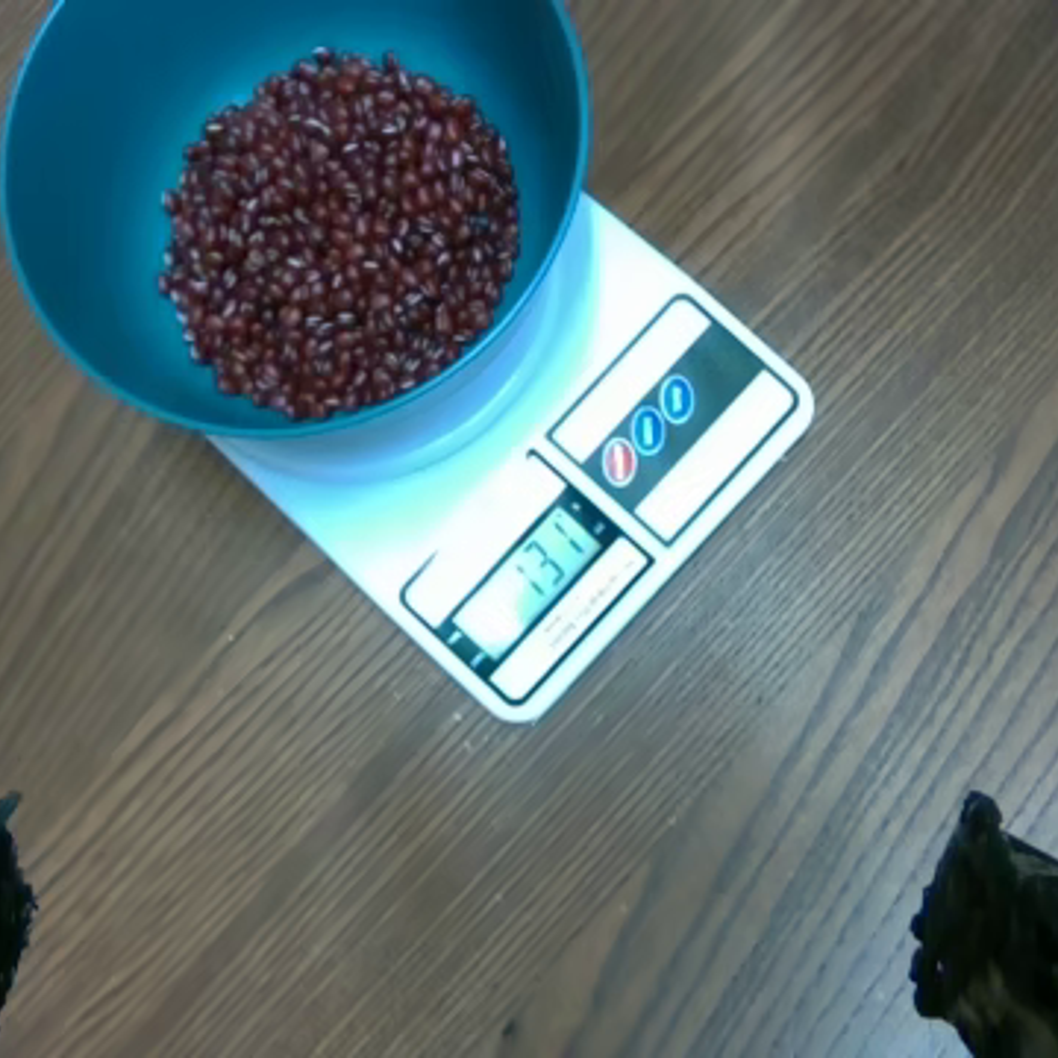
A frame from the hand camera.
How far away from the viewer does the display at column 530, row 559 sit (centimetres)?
About 32.1 cm
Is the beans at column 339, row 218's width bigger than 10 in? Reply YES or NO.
NO
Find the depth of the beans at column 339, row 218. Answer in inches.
About 12.1 in
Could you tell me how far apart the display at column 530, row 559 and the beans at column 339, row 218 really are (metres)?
About 0.127 m
